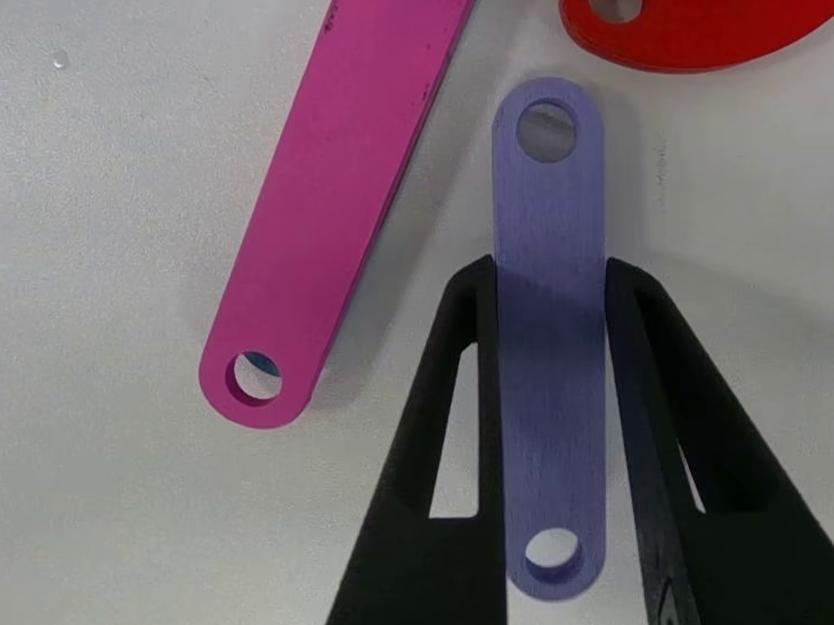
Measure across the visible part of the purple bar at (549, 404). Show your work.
Actual size ~ 8.9 cm
Edges: (549, 78), (549, 601)
Size in the image = 601 - 78 = 523 px
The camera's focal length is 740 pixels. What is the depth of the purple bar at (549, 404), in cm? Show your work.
Depth = focal length * actual size / size in the image = 740 * 8.9 / 523 = 12.6 cm
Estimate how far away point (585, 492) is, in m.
0.126
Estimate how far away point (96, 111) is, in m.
0.128
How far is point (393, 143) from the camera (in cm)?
11.9
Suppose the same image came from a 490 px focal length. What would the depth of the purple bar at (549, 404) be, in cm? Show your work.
Depth = focal length * actual size / size in the image = 490 * 8.9 / 523 = 8.3 cm
